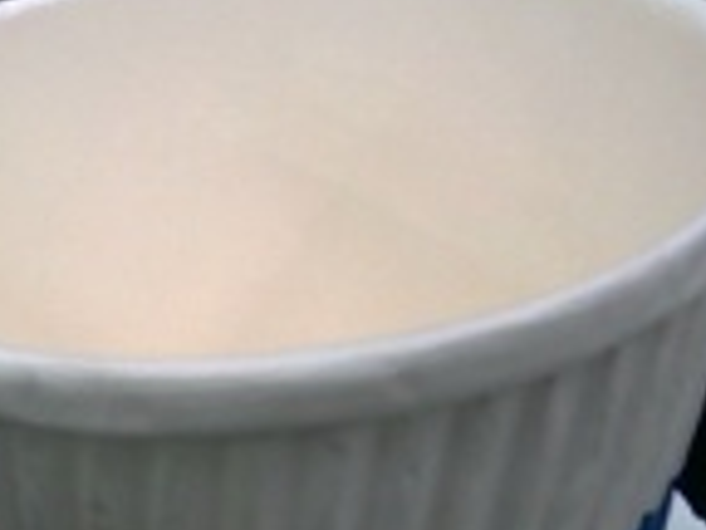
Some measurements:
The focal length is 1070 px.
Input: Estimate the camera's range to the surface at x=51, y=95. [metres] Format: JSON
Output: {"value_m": 0.105}
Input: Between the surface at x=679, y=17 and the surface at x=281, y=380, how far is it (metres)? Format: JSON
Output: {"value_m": 0.053}
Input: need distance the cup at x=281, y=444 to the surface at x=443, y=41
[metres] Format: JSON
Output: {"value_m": 0.060}
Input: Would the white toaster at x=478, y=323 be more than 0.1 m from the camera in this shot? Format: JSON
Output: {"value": null}
